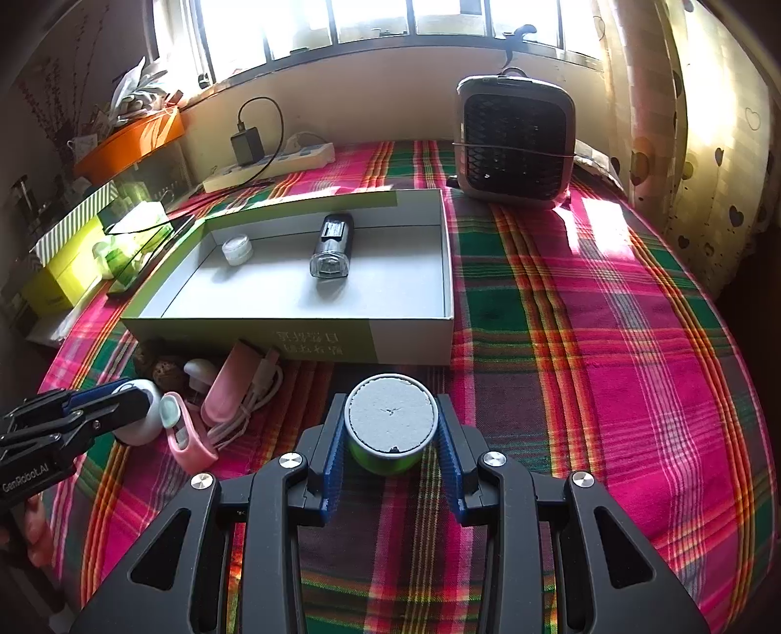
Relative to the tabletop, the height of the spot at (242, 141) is seven centimetres.
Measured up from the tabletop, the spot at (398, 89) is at ten centimetres.
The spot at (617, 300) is zero centimetres above the tabletop.
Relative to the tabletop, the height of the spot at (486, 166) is four centimetres.
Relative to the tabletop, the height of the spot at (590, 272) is zero centimetres.
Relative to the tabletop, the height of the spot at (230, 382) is two centimetres.
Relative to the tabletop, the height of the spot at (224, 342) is two centimetres.
